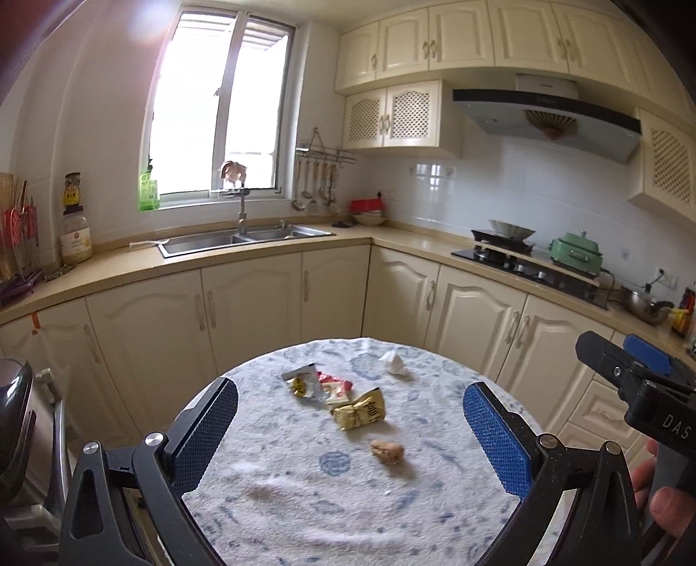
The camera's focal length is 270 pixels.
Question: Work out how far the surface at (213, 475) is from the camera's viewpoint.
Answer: Depth: 0.233 metres.

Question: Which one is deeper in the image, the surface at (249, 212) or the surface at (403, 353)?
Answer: My answer is the surface at (249, 212).

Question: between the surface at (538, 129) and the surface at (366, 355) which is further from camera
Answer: Probably the surface at (538, 129).

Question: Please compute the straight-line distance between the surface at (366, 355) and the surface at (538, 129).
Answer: Straight line: 1.502 metres.

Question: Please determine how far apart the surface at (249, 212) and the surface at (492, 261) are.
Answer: Somewhere around 1.362 metres.

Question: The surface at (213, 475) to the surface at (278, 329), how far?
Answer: Roughly 1.075 metres.

